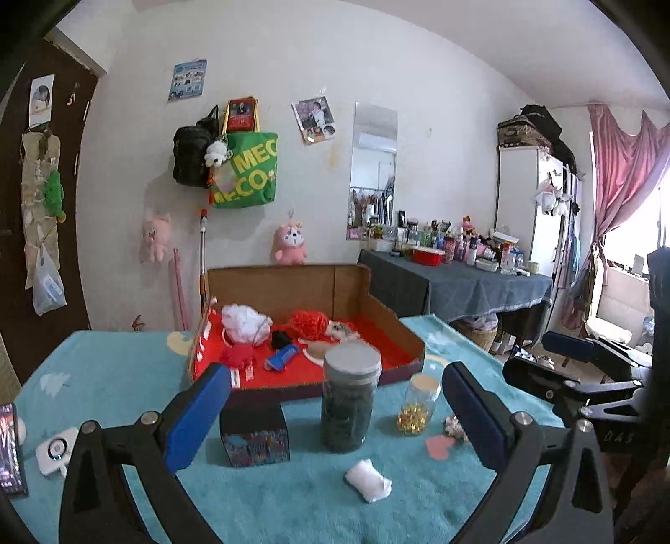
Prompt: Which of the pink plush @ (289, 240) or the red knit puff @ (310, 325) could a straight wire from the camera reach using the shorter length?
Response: the red knit puff

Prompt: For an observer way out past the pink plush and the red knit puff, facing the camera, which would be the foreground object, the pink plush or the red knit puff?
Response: the pink plush

